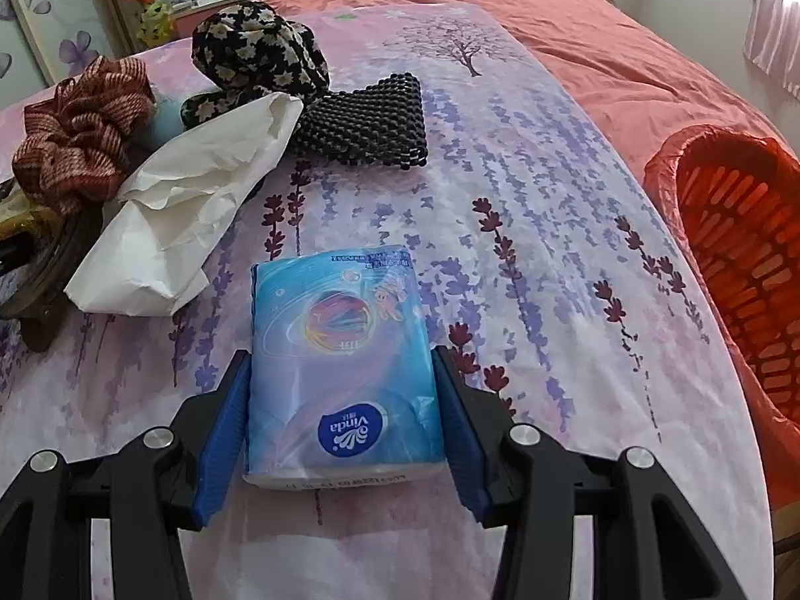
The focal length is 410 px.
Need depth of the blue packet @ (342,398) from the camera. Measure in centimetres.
9.7 centimetres
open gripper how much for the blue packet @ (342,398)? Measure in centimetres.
4.7 centimetres
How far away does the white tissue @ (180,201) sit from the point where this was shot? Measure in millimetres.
132 millimetres
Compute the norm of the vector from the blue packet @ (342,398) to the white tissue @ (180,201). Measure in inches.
3.3 inches
